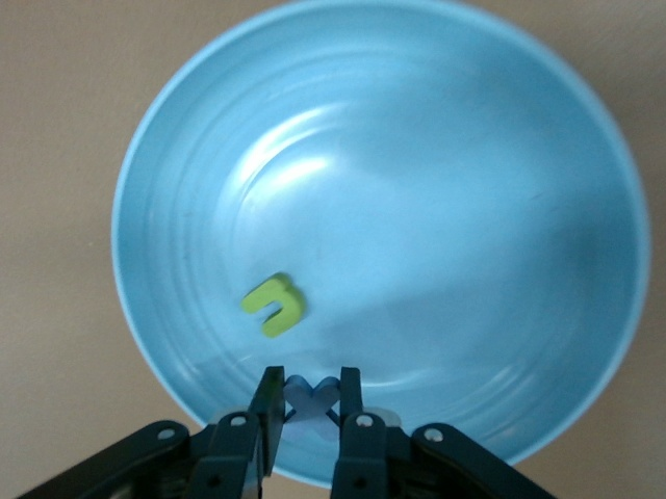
Input: How far back from the lens is the surface at [209, 66], in mm? Return JSON.
Output: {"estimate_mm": 138}
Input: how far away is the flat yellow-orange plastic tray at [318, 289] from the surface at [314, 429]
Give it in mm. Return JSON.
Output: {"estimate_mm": null}
